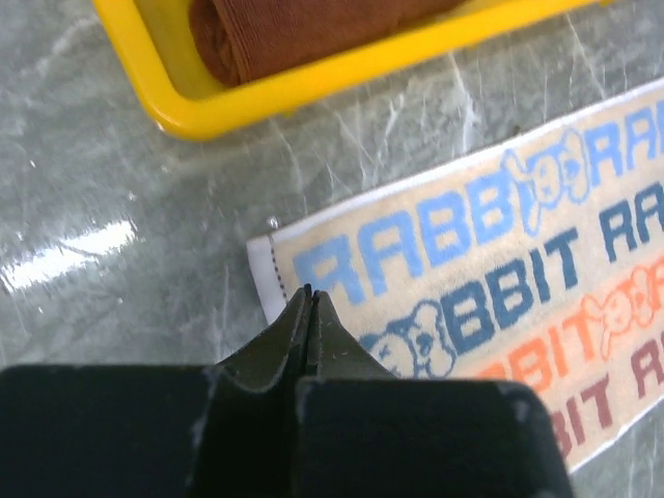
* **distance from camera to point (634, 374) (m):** 0.335
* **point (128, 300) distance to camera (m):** 0.192
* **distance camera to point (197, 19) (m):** 0.162
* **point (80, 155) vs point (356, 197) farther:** point (356, 197)
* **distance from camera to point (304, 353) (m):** 0.090
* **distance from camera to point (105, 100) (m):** 0.183
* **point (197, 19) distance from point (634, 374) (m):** 0.404
